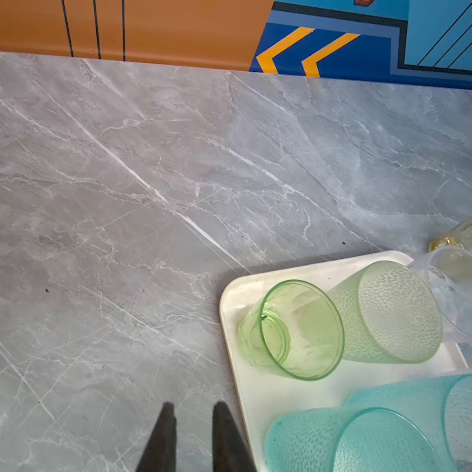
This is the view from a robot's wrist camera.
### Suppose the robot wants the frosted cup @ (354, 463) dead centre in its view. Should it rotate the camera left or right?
Right

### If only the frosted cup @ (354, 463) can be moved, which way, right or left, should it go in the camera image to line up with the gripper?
Left

